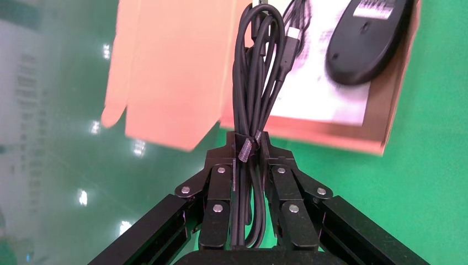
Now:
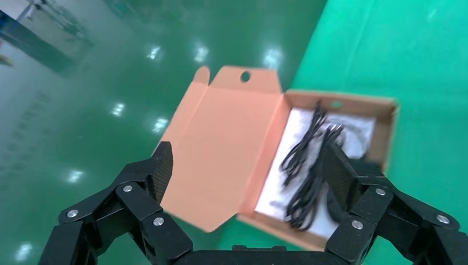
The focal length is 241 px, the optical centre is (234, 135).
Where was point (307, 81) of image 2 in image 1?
out of view
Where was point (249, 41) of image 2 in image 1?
out of view
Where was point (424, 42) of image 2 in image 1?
out of view
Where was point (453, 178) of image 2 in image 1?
out of view
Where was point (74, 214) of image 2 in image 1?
on the gripper
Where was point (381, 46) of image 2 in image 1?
out of view
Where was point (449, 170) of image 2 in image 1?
out of view
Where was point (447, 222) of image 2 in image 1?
on the gripper
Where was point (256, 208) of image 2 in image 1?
hidden
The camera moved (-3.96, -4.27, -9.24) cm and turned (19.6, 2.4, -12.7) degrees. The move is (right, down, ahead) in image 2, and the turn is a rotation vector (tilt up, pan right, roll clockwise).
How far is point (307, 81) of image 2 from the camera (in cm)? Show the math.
In image 1: out of view, so can't triangulate
Depth by eye: about 46.4 cm
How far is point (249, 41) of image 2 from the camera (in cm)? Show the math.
In image 1: out of view, so can't triangulate
Depth by eye: about 58.0 cm
